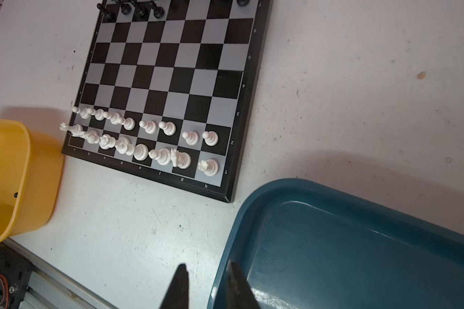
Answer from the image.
Query: For the teal tray at (x=391, y=278), the stationary target, which direction must the board at (x=168, y=78) be moved horizontally in the image?
Result: Right.
Query: Which way does the board at (x=168, y=78) have to go in the picture to reach the teal tray at (x=391, y=278)? Up or down?
Result: Down.
Query: Depth from the camera, the board at (x=168, y=78) as reference: is the teal tray at (x=391, y=278) closer or farther?
Result: Closer.
